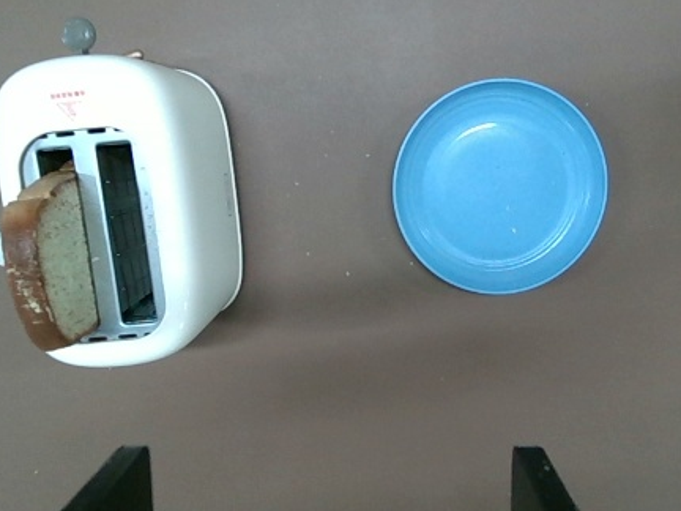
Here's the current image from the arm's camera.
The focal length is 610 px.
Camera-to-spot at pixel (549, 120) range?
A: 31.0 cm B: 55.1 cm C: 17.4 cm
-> B: 55.1 cm
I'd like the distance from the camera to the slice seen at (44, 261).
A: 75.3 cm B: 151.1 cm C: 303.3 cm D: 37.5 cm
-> D: 37.5 cm
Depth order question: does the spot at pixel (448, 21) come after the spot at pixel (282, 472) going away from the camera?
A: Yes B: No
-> B: No
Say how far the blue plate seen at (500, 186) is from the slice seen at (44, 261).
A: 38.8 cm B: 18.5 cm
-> A: 38.8 cm
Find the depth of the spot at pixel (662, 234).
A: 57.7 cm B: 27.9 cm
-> A: 57.7 cm
